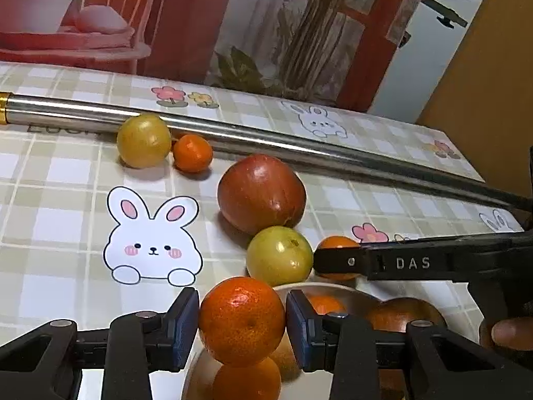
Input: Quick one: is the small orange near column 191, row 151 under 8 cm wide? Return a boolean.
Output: True
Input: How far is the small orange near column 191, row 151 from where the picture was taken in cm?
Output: 33.6
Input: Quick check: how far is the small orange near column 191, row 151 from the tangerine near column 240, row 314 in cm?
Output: 22.1
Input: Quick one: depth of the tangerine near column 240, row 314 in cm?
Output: 13.7
